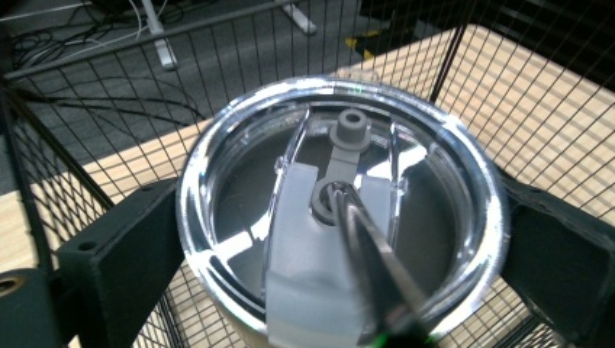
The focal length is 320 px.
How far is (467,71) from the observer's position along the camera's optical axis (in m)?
0.436

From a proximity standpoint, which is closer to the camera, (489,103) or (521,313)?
(521,313)

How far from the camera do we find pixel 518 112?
1.260 feet

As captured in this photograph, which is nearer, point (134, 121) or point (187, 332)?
point (187, 332)

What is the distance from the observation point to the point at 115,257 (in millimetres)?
65

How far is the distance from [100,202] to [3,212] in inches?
6.17

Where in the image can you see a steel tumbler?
(341,218)

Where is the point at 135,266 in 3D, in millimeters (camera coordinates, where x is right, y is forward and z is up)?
(-39, 71, -21)

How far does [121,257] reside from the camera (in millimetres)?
67

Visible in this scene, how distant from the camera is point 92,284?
0.061 metres

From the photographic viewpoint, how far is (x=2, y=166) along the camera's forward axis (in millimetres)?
1122

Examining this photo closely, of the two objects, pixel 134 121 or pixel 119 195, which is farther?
pixel 134 121

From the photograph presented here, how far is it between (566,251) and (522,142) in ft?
1.130

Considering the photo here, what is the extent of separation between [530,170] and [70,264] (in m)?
0.393

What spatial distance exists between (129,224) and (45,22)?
7.680 ft

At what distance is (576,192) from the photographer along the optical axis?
13.30 inches

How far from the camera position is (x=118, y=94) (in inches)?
54.46

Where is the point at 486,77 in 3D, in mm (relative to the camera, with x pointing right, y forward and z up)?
(245, 428, 133)
